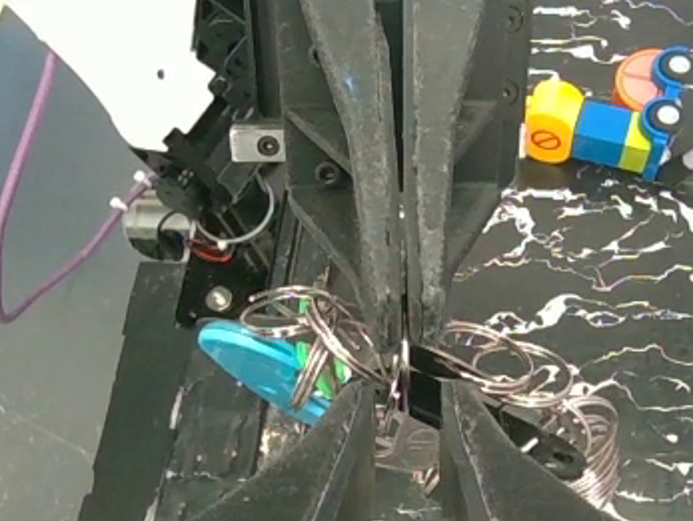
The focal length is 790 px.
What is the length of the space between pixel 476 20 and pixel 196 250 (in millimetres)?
503

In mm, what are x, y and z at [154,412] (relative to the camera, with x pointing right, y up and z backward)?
(-143, -114, -596)

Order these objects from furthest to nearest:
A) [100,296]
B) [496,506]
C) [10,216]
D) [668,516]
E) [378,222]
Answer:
1. [10,216]
2. [100,296]
3. [668,516]
4. [378,222]
5. [496,506]

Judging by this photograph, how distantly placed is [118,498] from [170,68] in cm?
30.3

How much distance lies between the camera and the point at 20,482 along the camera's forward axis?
1.941ft

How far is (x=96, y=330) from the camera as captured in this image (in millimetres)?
638

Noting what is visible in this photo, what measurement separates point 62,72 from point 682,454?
64.2 cm

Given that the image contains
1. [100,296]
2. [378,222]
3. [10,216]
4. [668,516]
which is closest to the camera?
[378,222]

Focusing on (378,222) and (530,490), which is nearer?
(530,490)

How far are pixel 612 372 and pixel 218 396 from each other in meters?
0.289

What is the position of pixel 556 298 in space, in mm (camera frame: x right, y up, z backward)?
(156, -28, -571)

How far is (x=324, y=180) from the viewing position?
194 mm

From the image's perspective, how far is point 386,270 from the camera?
0.142 metres

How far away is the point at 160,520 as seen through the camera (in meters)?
0.558

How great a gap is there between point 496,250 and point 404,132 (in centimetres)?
45.7

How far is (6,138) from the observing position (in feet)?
2.470

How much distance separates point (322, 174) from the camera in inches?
7.65

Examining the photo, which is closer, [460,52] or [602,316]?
[460,52]

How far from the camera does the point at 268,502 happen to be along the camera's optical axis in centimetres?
8.7

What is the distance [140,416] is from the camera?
1.956ft

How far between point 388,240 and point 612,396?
0.438 metres

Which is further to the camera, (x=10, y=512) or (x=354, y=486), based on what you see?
(x=10, y=512)

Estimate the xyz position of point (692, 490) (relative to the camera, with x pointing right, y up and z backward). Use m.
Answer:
(0.228, -0.151, -0.491)
